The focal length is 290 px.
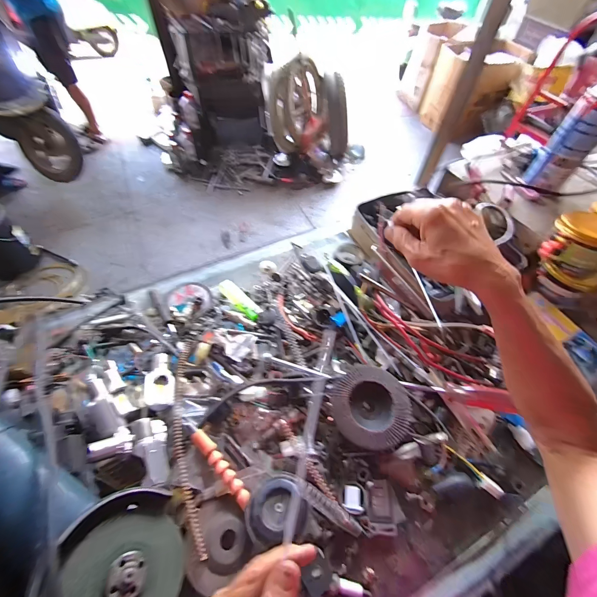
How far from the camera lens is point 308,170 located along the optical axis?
2.256 metres

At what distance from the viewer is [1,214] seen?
149.3 centimetres

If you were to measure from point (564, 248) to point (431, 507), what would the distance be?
0.421 meters

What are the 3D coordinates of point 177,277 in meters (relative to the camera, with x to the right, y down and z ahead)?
(-0.208, -0.035, 0.491)

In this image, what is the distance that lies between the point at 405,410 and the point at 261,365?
19.9 cm

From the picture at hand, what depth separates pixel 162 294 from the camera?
0.467m

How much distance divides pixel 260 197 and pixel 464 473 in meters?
2.189

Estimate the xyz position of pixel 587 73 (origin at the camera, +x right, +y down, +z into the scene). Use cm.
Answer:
(88.5, -69.0, 87.9)

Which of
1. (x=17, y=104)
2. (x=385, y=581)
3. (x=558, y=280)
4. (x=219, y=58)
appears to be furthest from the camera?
(x=219, y=58)

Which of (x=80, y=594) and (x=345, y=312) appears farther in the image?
(x=345, y=312)

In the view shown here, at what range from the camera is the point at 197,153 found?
221.3 cm

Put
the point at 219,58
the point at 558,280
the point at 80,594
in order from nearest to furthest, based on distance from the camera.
1. the point at 80,594
2. the point at 558,280
3. the point at 219,58

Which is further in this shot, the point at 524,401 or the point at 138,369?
the point at 138,369

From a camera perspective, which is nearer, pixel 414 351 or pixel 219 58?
pixel 414 351

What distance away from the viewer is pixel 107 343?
0.424m

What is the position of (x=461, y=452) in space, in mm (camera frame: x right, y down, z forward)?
(207, 196, 365)

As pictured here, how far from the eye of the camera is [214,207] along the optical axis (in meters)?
2.163

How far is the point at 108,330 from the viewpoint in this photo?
440 millimetres

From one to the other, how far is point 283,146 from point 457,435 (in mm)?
2362

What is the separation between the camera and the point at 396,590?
0.966 feet

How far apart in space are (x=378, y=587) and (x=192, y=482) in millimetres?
221

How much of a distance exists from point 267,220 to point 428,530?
201.6 cm

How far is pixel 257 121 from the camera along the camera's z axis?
7.272 ft
